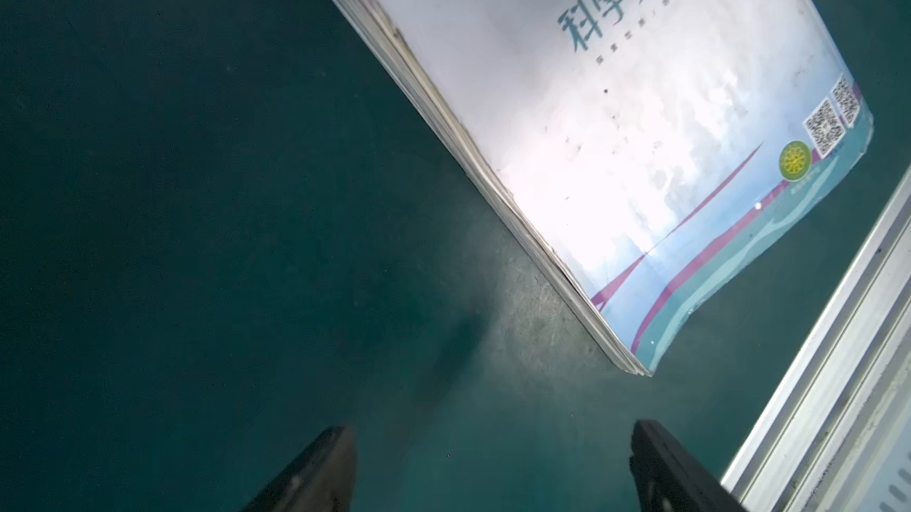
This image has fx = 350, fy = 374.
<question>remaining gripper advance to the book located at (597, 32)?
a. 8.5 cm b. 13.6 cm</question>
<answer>a.</answer>
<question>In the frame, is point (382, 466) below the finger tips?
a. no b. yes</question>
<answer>b.</answer>
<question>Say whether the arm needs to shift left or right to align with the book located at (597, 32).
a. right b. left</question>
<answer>a.</answer>
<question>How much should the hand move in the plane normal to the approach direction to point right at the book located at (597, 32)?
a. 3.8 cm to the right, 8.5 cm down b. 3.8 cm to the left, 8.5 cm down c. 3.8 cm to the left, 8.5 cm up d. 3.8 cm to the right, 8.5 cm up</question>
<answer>d.</answer>
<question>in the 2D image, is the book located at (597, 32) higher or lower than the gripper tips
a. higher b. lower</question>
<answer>a.</answer>
